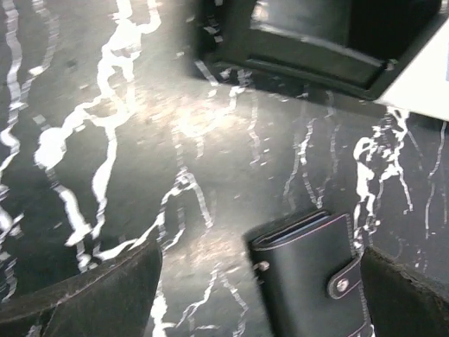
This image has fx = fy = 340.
Query: Estimate how much forward motion is left before the fingertips come level with the card holder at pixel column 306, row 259.
Result: Only counting the approach direction, the card holder is forward of the fingertip plane by 44mm.
Query: am I lined up on the card holder to within 50mm
Return a boolean.
Result: False
